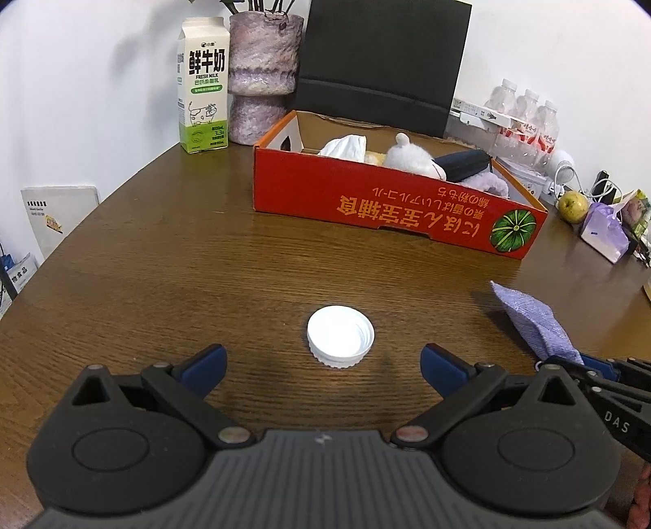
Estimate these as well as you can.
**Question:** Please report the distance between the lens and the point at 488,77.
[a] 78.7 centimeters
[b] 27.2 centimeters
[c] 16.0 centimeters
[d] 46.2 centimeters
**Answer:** d

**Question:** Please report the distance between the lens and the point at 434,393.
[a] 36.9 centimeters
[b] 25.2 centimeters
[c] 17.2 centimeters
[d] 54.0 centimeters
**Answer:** c

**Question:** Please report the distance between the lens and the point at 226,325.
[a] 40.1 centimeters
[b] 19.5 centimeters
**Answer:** b

